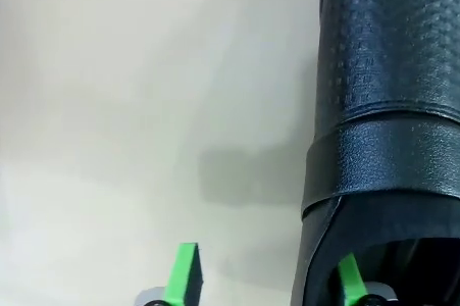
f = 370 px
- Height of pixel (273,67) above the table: 0.0 in
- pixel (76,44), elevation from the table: 0.0 in
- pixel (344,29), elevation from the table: 1.9 in
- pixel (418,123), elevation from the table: 3.1 in
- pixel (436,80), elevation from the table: 2.7 in
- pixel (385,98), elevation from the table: 2.8 in
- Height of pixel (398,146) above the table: 3.3 in
